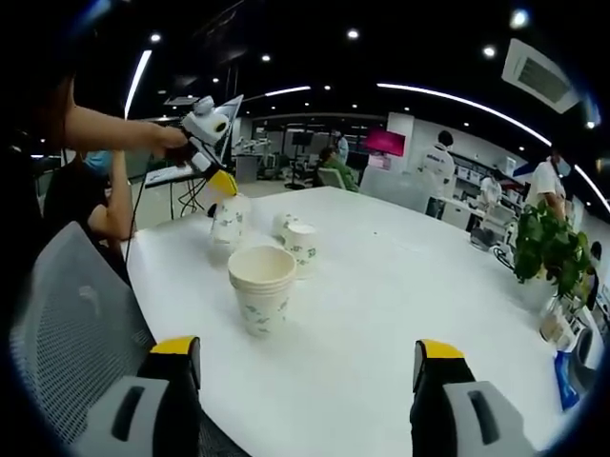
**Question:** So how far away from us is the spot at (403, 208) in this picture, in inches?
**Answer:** Approximately 40.9 inches.

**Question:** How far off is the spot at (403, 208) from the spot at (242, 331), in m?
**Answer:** Approximately 1.073 meters.

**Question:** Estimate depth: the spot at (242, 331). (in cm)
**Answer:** Approximately 23.2 centimeters.

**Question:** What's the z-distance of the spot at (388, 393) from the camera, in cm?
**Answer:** Approximately 16.4 centimeters.

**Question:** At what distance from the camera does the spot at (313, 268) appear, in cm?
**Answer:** Approximately 36.7 centimeters.

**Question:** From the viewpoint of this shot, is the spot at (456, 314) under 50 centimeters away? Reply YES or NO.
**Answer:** YES.

